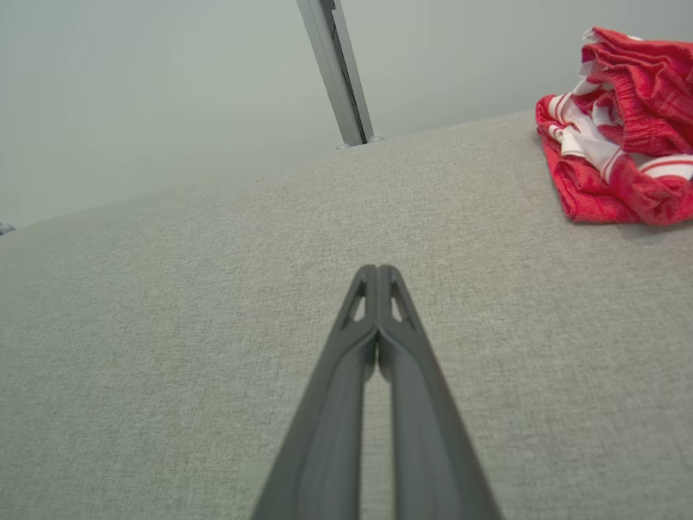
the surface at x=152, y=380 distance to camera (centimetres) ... 23.1
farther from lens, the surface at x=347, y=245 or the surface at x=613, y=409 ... surface at x=347, y=245
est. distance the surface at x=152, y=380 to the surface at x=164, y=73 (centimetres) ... 64.5
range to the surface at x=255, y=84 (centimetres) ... 66.1
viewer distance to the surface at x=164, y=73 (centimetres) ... 67.1
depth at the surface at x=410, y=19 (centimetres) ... 55.9
